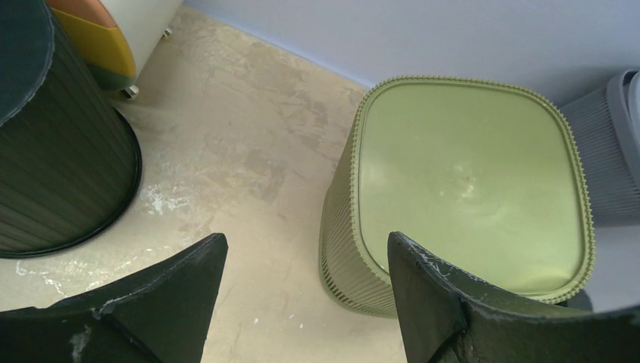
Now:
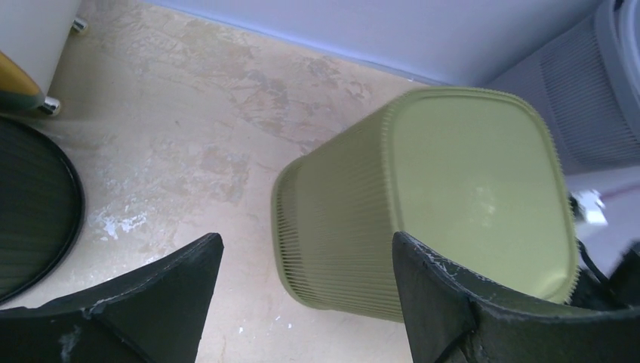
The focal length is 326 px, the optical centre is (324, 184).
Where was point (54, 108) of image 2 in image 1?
[133, 94]
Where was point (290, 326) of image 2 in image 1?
[301, 326]
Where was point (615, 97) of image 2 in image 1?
[622, 155]
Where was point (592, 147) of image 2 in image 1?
[600, 198]
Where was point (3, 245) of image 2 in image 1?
[87, 191]
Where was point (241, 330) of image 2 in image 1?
[256, 320]
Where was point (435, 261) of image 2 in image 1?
on the gripper
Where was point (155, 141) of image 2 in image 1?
[209, 136]
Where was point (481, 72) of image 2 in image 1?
hidden
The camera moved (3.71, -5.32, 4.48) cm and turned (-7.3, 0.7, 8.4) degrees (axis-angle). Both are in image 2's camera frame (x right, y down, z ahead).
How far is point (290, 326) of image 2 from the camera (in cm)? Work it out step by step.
Match in image 1: (301, 326)
Lens distortion: small
With the camera's turn undone = (301, 326) rotated by (7.3, -0.7, -8.4) degrees = (315, 281)
Parallax in y = 281 − 326 = -45 px
Pixels from centre = 281 − 184 = 97 px
Depth = (focal length × move down − pixels from centre × move ahead) ÷ parallax = (326 × (-5.32) − 97 × 4.48) ÷ (-45) = (-1734.32 − 434.56) ÷ (-45) = -2168.88 ÷ (-45) = 48.2 cm
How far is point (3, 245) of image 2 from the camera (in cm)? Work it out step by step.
Match in image 1: (87, 191)
Lens distortion: small
With the camera's turn undone = (87, 191) rotated by (7.3, -0.7, -8.4) degrees = (82, 185)
Parallax in x = 82 − 3 = 79 px
Pixels from centre = 82 − 324 = -242 px
Depth = (focal length × move right − pixels from centre × move ahead) ÷ parallax = (326 × 3.71 − (-242) × 4.48) ÷ 79 = (1209.46 − (-1084.16)) ÷ 79 = 2293.62 ÷ 79 = 29.0 cm
